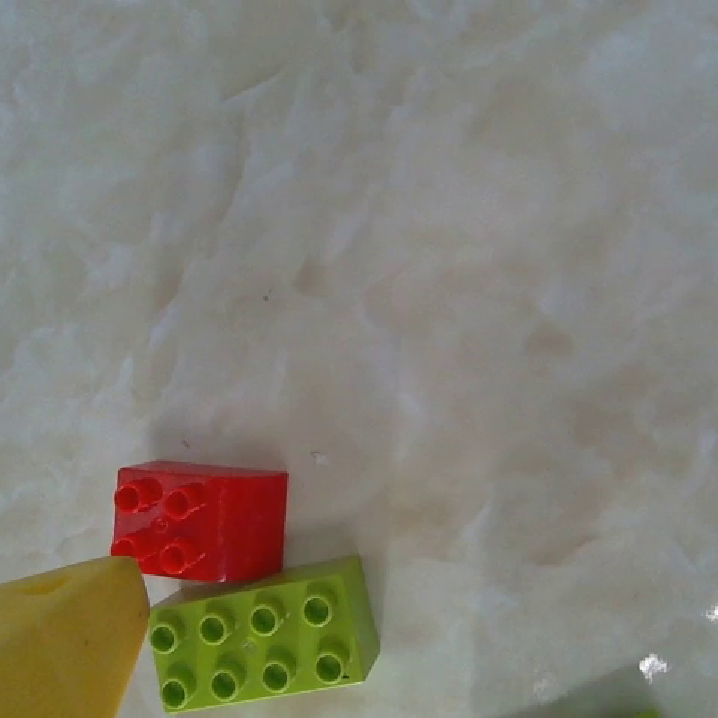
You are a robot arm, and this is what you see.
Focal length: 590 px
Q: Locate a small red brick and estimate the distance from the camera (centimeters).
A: (201, 519), 17.3 centimeters
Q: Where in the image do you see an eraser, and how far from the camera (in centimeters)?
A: I can't spot any eraser.
